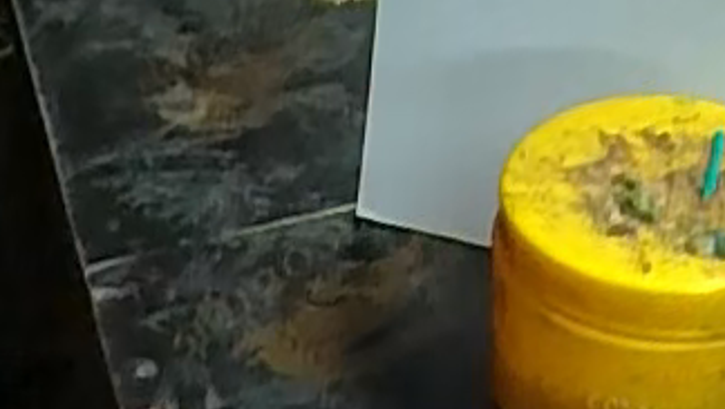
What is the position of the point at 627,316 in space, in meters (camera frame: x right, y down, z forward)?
(0.070, 0.029, 0.338)

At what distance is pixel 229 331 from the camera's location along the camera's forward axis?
0.466 metres

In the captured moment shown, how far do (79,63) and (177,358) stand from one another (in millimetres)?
243

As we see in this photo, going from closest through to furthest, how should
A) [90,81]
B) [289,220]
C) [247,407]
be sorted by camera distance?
[247,407] < [289,220] < [90,81]

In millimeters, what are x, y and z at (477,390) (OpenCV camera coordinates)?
(38, 61, 419)

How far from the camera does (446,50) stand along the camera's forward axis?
17.24 inches

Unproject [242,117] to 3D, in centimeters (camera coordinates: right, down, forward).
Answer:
(-5.3, -3.8, 57.5)

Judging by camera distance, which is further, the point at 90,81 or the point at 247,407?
the point at 90,81

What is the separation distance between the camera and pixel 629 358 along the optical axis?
0.346 m

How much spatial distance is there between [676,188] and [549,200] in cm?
3.5

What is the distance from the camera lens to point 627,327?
1.118 ft

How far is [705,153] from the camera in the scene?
368 millimetres

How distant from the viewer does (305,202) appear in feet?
1.695

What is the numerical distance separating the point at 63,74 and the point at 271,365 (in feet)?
0.873

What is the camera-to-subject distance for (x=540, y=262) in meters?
0.353

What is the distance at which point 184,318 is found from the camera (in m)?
0.475

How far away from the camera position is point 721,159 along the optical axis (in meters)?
0.364

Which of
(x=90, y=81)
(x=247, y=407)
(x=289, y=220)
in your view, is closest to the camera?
(x=247, y=407)

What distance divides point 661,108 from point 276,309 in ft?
0.544

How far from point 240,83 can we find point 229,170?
0.067m

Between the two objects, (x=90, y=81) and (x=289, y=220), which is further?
(x=90, y=81)

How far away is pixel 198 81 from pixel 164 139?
5.4 centimetres
